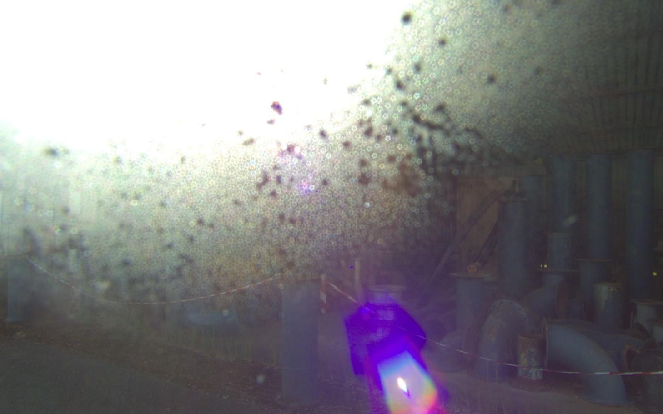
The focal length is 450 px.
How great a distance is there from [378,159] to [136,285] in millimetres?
12487

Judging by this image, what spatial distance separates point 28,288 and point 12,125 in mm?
10627

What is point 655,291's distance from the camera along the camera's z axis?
235 inches

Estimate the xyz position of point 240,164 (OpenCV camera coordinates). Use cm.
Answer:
(-432, -196, 2124)

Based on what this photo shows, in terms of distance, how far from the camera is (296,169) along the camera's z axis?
21.6 metres

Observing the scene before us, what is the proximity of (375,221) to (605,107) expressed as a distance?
10.5 metres

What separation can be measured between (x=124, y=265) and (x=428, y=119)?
899 centimetres

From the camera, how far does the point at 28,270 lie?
7025 mm

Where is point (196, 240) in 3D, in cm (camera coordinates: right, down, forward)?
(-206, 50, 680)

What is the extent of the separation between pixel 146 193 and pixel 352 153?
8269 mm

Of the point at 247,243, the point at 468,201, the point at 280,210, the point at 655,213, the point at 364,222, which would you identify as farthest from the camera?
the point at 364,222

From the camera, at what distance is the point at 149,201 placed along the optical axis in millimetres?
11957

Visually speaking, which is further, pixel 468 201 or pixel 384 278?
pixel 468 201

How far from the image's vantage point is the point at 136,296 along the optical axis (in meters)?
6.77

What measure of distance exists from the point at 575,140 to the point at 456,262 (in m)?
6.40

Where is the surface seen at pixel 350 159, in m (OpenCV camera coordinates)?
(0.80, -1.93, 19.04)

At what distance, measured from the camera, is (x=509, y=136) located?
14.5 meters

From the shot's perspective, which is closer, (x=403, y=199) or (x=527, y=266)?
(x=527, y=266)

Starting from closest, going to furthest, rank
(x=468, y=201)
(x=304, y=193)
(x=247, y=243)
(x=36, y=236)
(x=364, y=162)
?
(x=36, y=236) → (x=468, y=201) → (x=247, y=243) → (x=364, y=162) → (x=304, y=193)

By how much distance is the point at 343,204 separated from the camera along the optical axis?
21424 millimetres

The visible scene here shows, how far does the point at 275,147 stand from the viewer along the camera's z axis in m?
17.9

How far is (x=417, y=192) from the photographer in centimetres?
1938

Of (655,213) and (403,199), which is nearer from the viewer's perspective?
(655,213)
